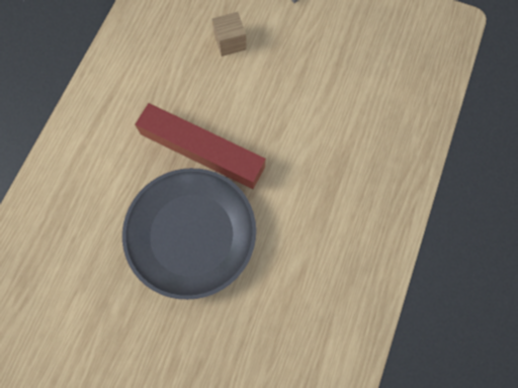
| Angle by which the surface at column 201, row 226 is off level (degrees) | 0 |
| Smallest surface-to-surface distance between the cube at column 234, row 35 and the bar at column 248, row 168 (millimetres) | 86 |
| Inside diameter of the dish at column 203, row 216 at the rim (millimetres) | 110 |
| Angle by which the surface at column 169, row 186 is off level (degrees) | 40 |
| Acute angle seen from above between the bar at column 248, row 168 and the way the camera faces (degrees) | 65 |
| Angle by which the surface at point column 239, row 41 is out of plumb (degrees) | 0 |
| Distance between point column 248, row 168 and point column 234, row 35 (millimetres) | 135 |
